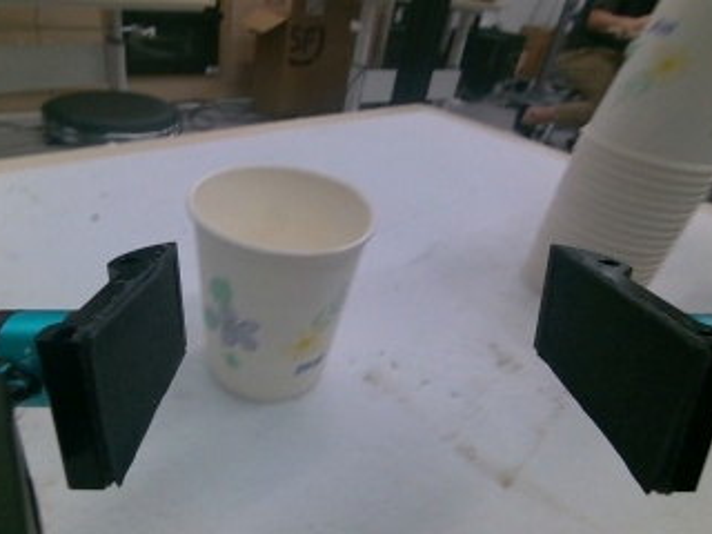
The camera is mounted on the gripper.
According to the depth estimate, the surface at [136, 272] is 9 centimeters from the camera.
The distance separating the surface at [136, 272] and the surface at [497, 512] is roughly 16 centimeters.
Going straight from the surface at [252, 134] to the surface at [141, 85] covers 215 centimeters.
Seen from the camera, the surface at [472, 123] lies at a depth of 72 centimeters.
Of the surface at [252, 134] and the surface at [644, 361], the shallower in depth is the surface at [644, 361].
